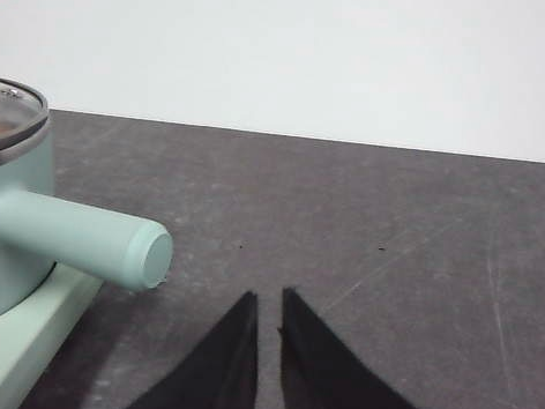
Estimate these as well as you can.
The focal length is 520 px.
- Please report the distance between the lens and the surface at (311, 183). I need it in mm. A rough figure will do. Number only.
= 597
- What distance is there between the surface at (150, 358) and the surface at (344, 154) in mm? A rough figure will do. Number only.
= 440
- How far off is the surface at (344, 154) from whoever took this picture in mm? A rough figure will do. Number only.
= 697
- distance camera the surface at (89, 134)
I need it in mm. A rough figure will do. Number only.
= 673
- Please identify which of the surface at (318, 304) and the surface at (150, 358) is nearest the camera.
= surface at (150, 358)
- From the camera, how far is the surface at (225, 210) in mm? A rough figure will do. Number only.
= 517
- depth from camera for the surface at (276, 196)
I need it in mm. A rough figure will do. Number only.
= 556
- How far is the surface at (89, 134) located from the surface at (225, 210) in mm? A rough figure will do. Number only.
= 265
